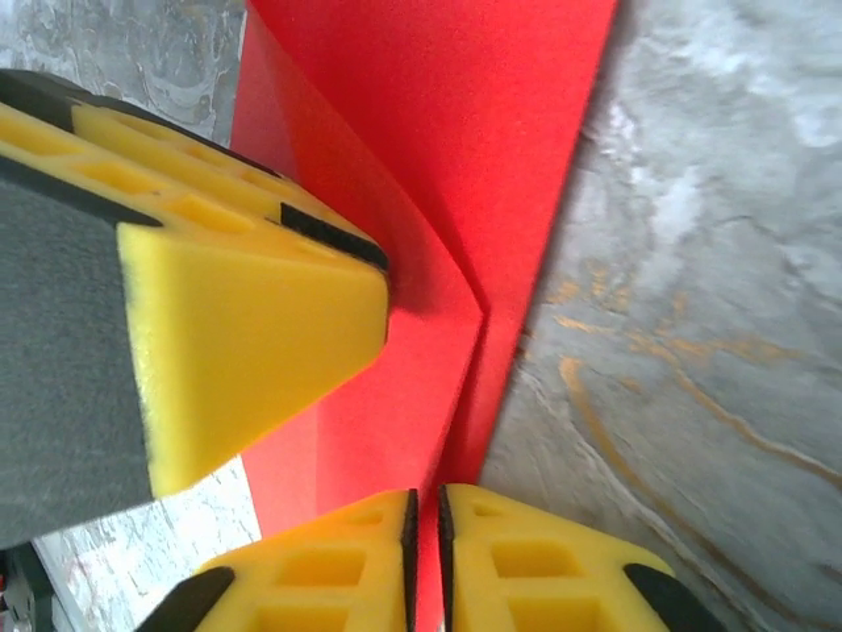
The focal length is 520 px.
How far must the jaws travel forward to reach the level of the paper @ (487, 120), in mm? 18 mm
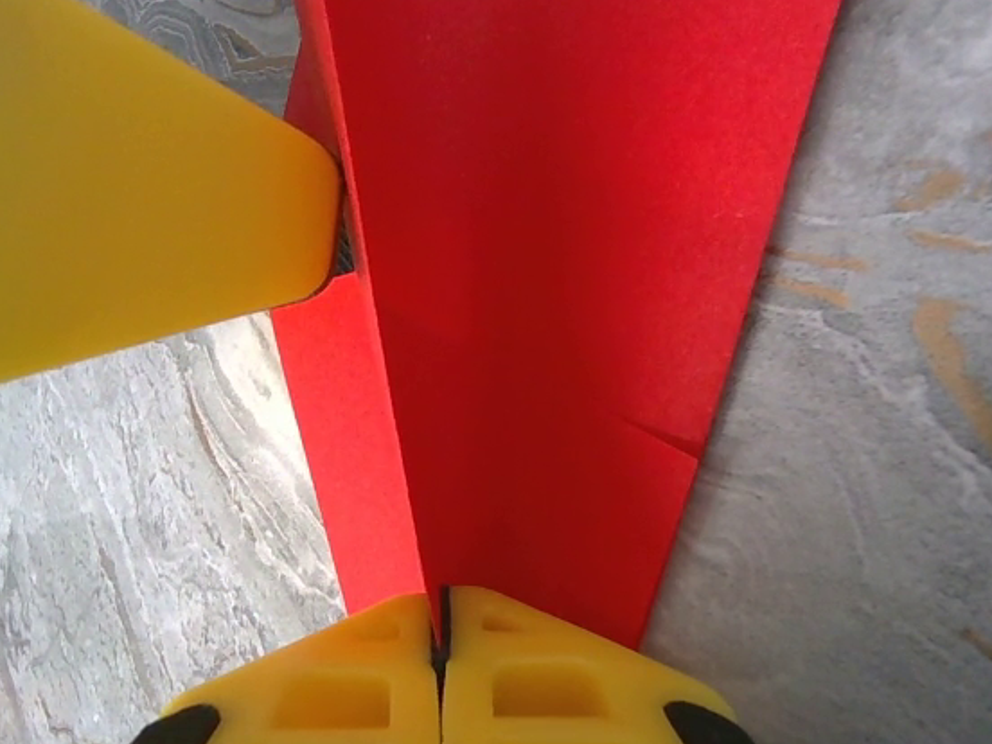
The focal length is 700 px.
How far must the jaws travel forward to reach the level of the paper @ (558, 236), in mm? 21 mm
